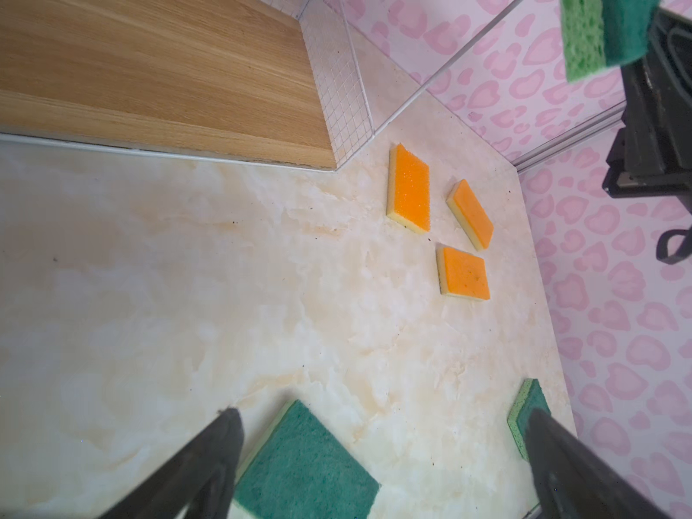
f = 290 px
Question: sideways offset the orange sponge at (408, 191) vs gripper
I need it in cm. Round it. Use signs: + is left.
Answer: -4

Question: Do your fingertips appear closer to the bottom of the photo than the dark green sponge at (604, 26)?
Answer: yes

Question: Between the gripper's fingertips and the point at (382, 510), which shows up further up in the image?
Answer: the gripper's fingertips

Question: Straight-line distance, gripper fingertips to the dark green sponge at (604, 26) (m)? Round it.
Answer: 0.19

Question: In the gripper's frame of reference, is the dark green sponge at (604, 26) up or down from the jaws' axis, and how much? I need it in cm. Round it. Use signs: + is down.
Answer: -12

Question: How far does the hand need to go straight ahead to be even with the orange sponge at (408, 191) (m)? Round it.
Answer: 0.35

